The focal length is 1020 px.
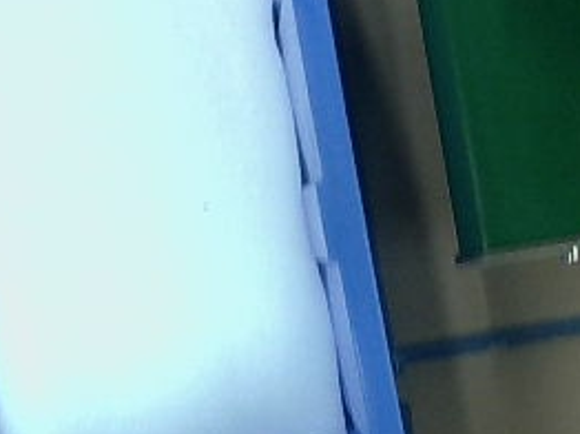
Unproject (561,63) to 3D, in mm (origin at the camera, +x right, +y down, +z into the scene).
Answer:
(106, -60, 412)

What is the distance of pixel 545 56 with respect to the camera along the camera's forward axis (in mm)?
412

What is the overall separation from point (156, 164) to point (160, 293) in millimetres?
56

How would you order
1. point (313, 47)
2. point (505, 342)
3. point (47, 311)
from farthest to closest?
point (505, 342)
point (47, 311)
point (313, 47)

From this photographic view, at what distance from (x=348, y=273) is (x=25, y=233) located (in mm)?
169

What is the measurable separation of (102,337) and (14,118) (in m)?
0.103

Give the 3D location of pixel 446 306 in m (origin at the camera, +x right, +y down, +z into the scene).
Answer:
(0.073, 0.042, 0.483)

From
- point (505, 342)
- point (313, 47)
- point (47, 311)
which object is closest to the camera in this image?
point (313, 47)

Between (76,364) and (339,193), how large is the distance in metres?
0.166

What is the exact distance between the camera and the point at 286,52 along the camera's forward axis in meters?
0.420

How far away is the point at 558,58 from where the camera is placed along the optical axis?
0.412 metres

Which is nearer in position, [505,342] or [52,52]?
[52,52]

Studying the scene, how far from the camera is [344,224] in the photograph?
0.347 m

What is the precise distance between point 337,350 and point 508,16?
0.156 meters

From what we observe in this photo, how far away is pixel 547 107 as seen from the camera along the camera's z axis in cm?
41.2

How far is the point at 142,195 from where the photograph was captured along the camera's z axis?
0.449 m

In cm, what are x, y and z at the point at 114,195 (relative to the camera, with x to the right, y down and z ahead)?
(-7.7, -0.9, 44.8)

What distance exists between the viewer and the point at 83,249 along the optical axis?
1.469ft

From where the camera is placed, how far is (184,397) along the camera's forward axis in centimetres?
44.8

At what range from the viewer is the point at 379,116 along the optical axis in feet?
1.583

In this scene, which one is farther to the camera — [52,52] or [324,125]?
[52,52]

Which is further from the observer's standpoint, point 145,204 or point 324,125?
point 145,204

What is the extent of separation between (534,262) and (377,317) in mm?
164
